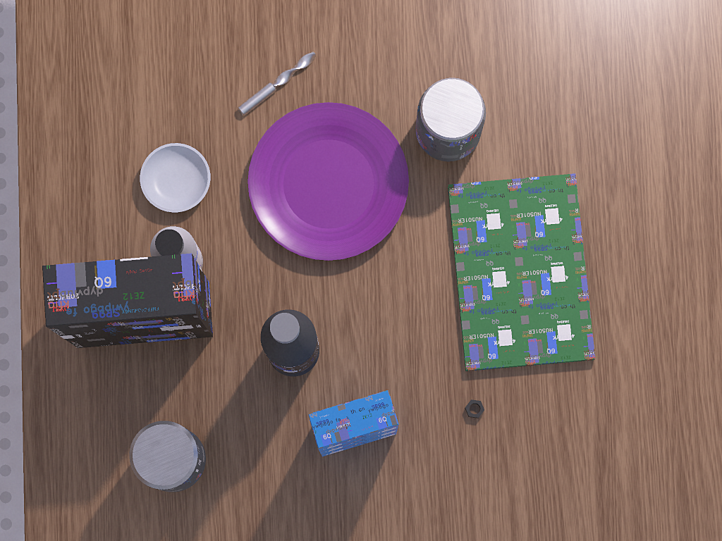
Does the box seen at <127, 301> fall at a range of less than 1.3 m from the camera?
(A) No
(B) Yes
(A)
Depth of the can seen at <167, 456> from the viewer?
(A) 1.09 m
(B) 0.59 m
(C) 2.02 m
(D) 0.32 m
(C)
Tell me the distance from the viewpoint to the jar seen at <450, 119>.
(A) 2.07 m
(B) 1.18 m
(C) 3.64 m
(A)
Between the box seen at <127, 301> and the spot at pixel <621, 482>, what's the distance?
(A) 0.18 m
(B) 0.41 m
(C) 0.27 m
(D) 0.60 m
(D)
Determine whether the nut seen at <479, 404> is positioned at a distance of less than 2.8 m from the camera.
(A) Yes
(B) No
(A)
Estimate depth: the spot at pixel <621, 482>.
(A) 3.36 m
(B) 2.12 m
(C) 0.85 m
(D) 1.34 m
(B)
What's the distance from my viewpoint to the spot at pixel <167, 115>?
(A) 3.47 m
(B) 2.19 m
(B)
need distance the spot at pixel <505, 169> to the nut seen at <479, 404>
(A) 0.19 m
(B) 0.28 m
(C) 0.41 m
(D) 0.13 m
(B)
